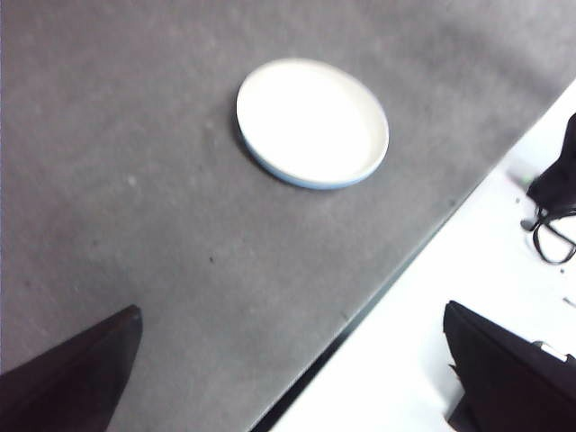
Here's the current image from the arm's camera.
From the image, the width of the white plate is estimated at 8 in.
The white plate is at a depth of 22 in.
